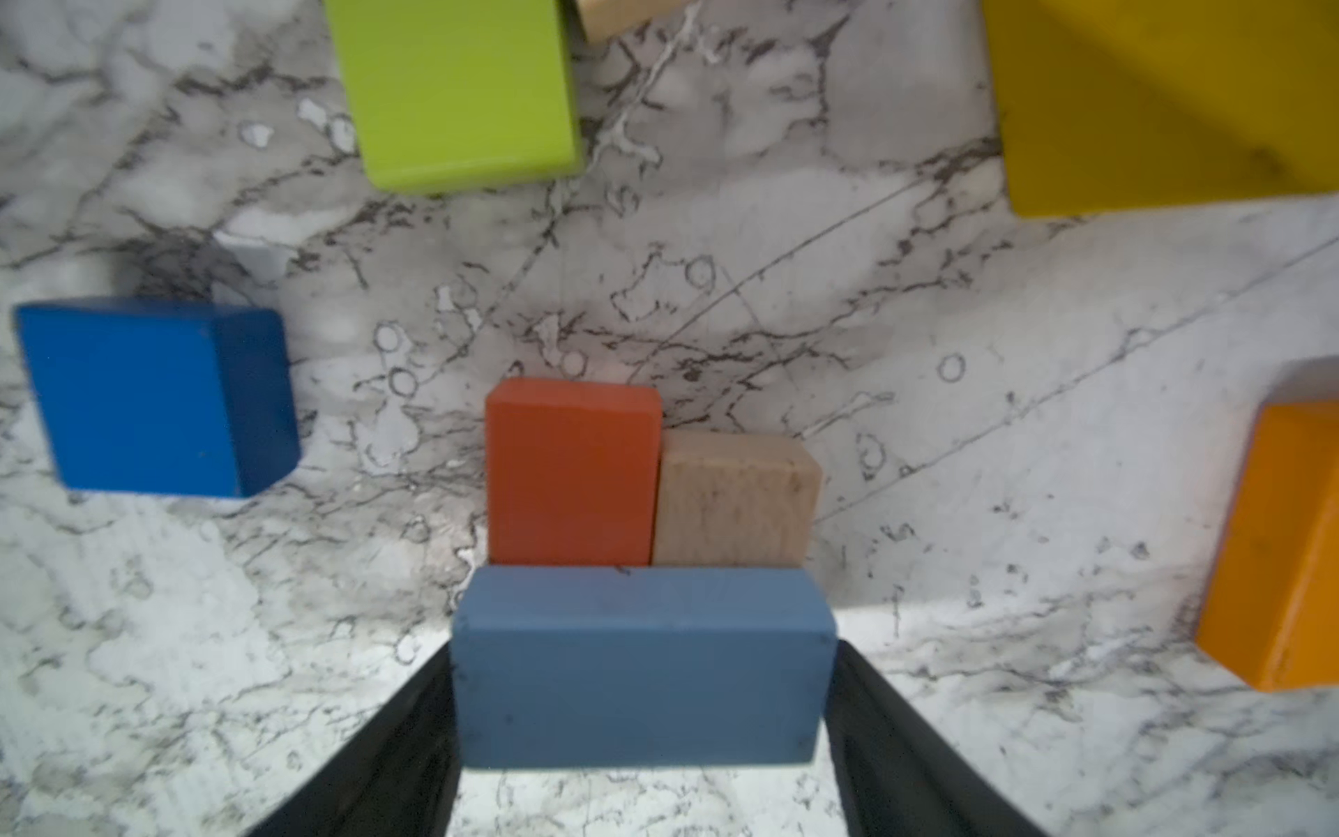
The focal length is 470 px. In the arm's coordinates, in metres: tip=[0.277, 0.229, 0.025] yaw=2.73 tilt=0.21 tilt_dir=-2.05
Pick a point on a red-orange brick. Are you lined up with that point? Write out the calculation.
Red-orange brick: at (573, 472)
Where the gripper would land: (645, 669)
Offset right in the picture ≈ -0.012 m
Offset up in the picture ≈ 0.042 m
Picture right, in the arm's axes = (cos(yaw), sin(yaw)) = (cos(2.73), sin(2.73)) = (-0.916, 0.400)
Picture up, in the arm's axes = (-sin(yaw), cos(yaw)) = (-0.400, -0.916)
Move = offset right * picture right + offset up * picture up = -0.012 * (-0.916, 0.400) + 0.042 * (-0.400, -0.916) = (-0.006, -0.043) m
Target = tip + move = (0.277, 0.229) + (-0.006, -0.043) = (0.271, 0.186) m
Distance to move = sqrt((-0.006)^2 + (-0.043)^2) = 0.043 m
Lined up (within 0.02 m)? 0.043 >= 0.02, so no
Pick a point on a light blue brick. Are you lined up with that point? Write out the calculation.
Light blue brick: at (643, 664)
Where the gripper would land: (645, 669)
Offset right in the picture ≈ 0.000 m
Offset up in the picture ≈ 0.017 m
Picture right, in the arm's axes = (cos(yaw), sin(yaw)) = (cos(2.73), sin(2.73)) = (-0.916, 0.400)
Picture up, in the arm's axes = (-sin(yaw), cos(yaw)) = (-0.400, -0.916)
Move = offset right * picture right + offset up * picture up = 0.000 * (-0.916, 0.400) + 0.017 * (-0.400, -0.916) = (-0.007, -0.016) m
Target = tip + move = (0.277, 0.229) + (-0.007, -0.016) = (0.270, 0.213) m
Distance to move = sqrt((-0.007)^2 + (-0.016)^2) = 0.017 m
Lined up (within 0.02 m)? 0.017 < 0.02, so yes
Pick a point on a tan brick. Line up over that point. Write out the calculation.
Tan brick: at (737, 500)
Where the gripper would land: (645, 669)
Offset right in the picture ≈ 0.017 m
Offset up in the picture ≈ 0.036 m
Picture right, in the arm's axes = (cos(yaw), sin(yaw)) = (cos(2.73), sin(2.73)) = (-0.916, 0.400)
Picture up, in the arm's axes = (-sin(yaw), cos(yaw)) = (-0.400, -0.916)
Move = offset right * picture right + offset up * picture up = 0.017 * (-0.916, 0.400) + 0.036 * (-0.400, -0.916) = (-0.030, -0.026) m
Target = tip + move = (0.277, 0.229) + (-0.030, -0.026) = (0.247, 0.203) m
Distance to move = sqrt((-0.030)^2 + (-0.026)^2) = 0.040 m
Lined up already (within 0.02 m)? 0.040 >= 0.02, so no
